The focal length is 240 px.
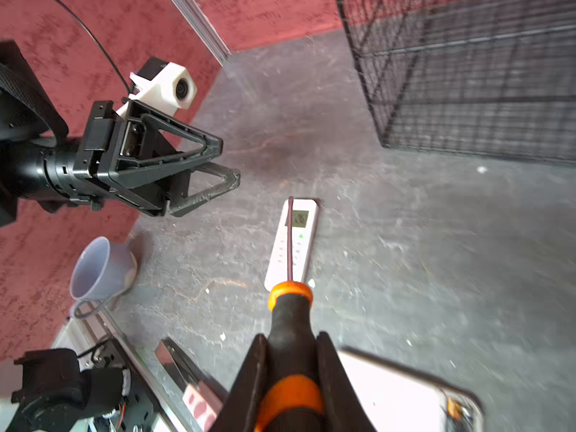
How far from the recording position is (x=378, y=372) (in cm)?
24.9

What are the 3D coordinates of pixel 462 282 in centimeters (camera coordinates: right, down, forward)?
(18.1, 6.5, 25.5)

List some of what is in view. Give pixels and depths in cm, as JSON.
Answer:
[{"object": "screwdriver", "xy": [289, 295], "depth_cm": 9.7}]

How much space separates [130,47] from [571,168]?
0.82m

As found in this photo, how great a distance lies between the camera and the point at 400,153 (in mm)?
340

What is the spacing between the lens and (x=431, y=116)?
335 mm

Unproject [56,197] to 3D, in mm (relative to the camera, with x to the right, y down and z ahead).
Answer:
(-213, -16, 222)

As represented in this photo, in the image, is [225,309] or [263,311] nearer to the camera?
[263,311]

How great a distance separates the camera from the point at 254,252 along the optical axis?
398mm

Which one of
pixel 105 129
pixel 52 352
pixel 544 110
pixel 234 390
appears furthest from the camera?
pixel 52 352

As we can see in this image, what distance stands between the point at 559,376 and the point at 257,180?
0.42 m

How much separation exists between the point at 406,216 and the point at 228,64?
65.8 cm

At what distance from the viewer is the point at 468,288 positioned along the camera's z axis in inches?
9.87

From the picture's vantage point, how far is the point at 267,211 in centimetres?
41.7

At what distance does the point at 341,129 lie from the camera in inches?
15.95

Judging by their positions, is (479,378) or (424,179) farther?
(424,179)

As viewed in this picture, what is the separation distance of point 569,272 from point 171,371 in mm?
488

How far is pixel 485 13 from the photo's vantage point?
13.87 inches
